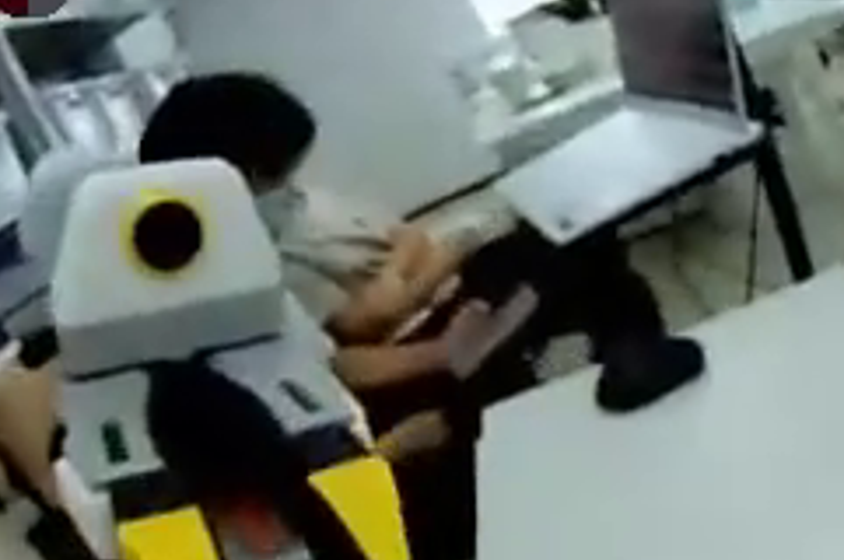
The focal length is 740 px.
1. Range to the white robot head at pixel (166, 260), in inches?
Roughly 8.9 in
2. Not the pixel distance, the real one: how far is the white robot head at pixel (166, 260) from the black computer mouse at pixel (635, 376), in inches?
Roughly 18.4 in
